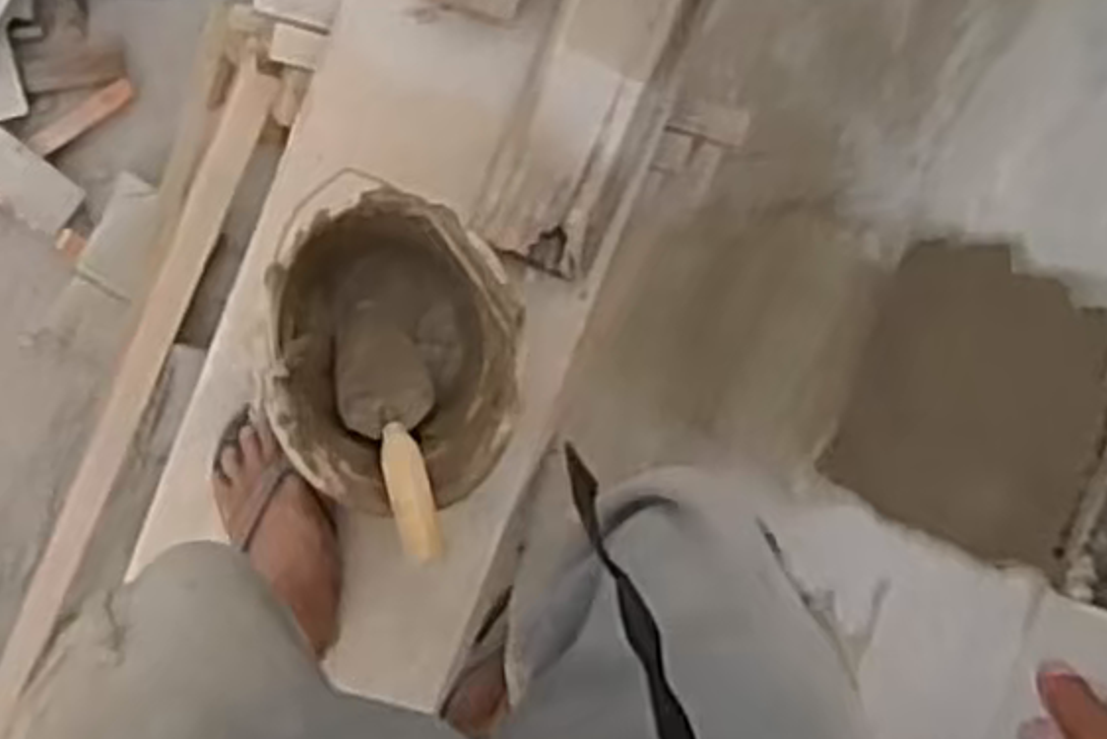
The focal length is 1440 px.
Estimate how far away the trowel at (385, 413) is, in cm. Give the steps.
Opposite edges: (387, 322), (408, 556)
True span: about 20.3 cm
Span in the image = sqrt((408 - 387)^2 + (556 - 322)^2) = 235 px
Distance from the camera = focal length * true span / span in the image = 1440 * 20.3 / 235 = 124.4 cm
